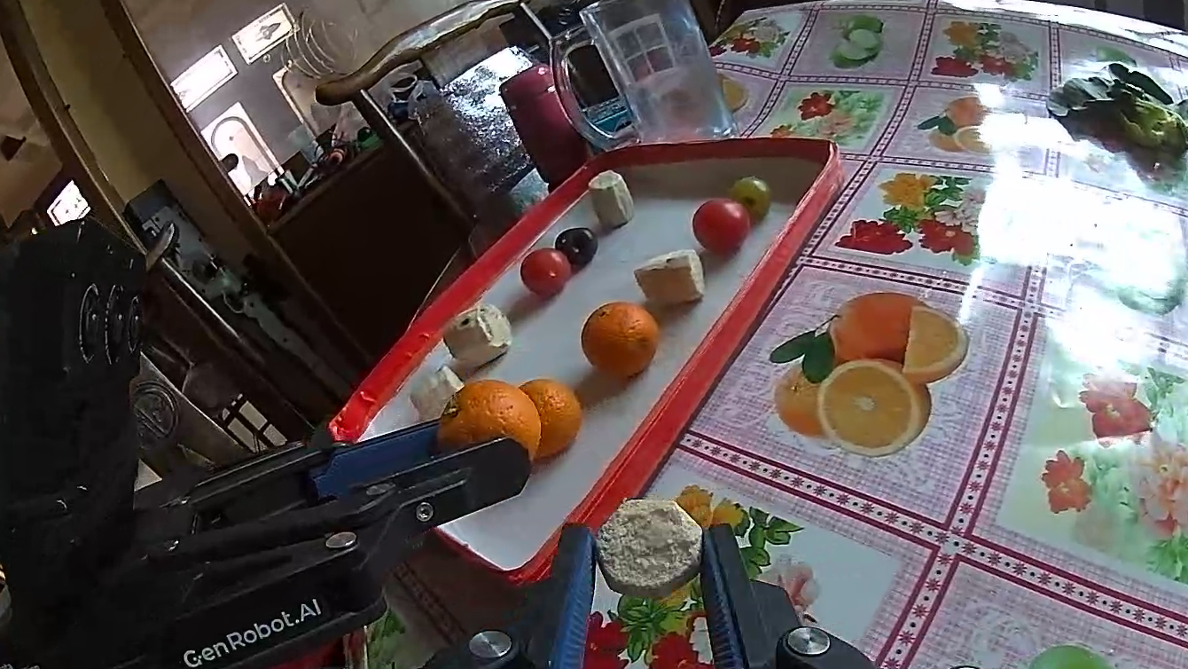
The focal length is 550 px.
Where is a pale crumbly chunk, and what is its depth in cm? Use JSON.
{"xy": [649, 547], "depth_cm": 11.5}
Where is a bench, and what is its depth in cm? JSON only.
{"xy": [1073, 357], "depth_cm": 17.2}
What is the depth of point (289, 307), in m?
1.065
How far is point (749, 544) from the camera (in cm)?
18.3
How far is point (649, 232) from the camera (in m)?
0.349
